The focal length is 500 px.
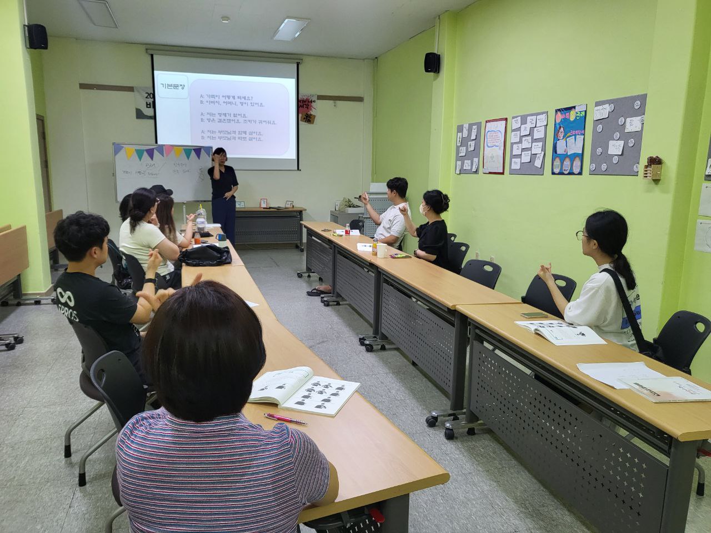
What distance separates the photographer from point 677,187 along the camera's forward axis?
3.12 m

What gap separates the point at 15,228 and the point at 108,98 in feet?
11.4

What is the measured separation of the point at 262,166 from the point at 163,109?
170 centimetres

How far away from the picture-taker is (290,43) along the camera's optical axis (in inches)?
287

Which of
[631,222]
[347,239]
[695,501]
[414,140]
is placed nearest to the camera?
[695,501]

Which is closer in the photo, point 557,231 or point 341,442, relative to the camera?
point 341,442

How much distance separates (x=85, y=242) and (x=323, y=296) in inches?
132

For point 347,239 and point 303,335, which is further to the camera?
point 347,239

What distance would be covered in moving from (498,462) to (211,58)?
7.31m

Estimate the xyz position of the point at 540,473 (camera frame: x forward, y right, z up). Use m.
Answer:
(2.16, 0.80, -0.89)

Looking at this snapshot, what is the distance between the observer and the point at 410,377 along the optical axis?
346 cm

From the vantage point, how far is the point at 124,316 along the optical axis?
212 centimetres

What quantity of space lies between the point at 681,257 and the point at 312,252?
393 cm

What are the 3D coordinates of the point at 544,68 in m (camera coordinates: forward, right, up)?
(4.40, 1.66, 1.74)

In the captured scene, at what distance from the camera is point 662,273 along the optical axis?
3211mm

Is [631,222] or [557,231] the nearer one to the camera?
[631,222]

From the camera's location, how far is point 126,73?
293 inches

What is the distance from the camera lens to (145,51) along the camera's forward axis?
293 inches

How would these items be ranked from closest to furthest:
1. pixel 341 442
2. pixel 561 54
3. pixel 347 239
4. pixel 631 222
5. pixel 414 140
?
pixel 341 442
pixel 631 222
pixel 561 54
pixel 347 239
pixel 414 140

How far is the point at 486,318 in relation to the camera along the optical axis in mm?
2482

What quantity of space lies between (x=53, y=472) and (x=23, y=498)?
191 mm

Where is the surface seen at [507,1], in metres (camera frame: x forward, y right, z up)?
(4.86, 1.47, 2.56)

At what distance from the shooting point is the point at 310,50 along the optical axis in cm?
772
